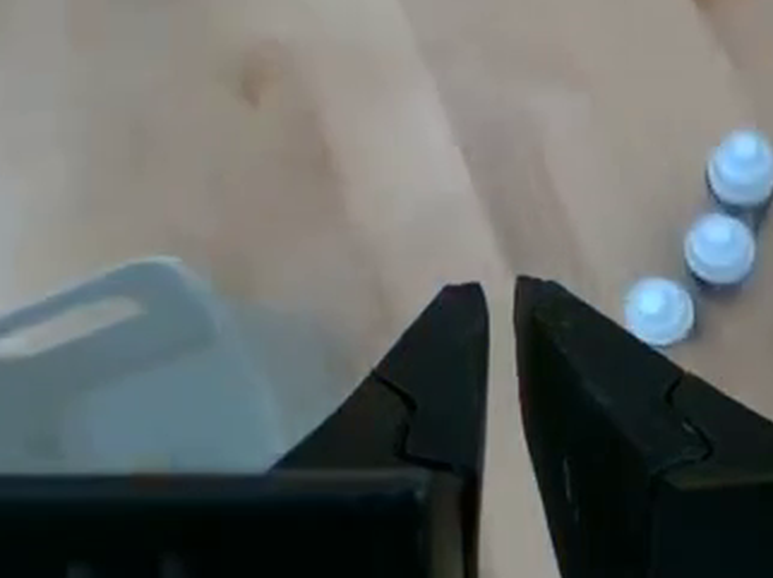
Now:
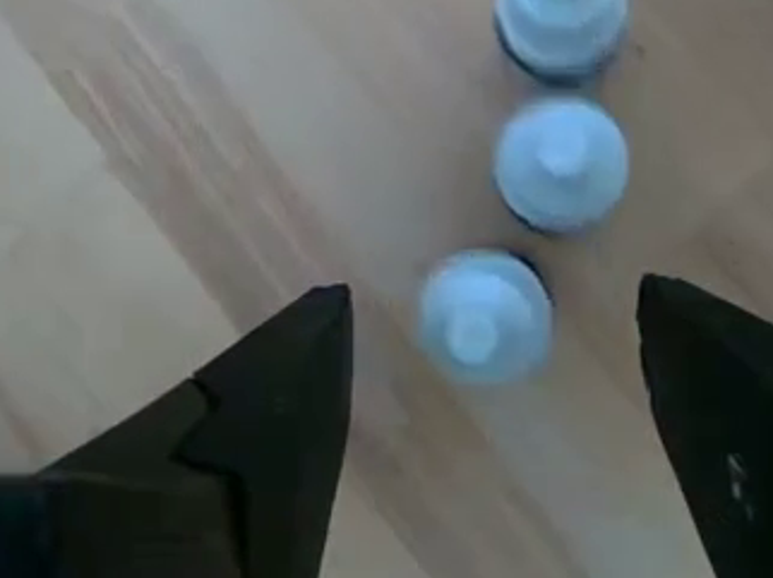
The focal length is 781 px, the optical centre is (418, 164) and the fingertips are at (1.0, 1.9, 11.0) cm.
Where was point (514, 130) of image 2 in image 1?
[699, 226]
